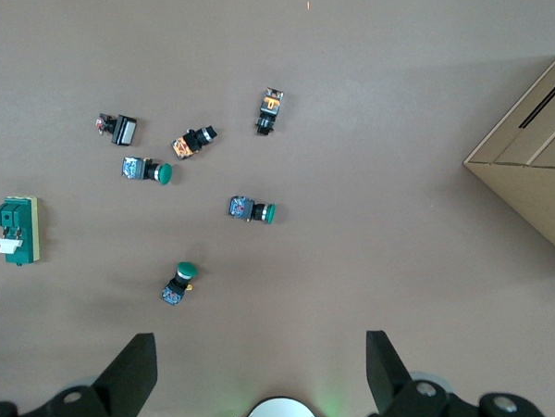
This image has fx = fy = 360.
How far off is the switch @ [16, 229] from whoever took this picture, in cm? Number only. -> 64.3
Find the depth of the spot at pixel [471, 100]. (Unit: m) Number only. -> 0.618
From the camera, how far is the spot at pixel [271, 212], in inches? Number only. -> 25.0
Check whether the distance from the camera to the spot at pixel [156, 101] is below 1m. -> yes
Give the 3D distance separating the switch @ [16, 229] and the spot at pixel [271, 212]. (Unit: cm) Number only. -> 45.7
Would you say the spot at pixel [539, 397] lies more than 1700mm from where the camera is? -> no
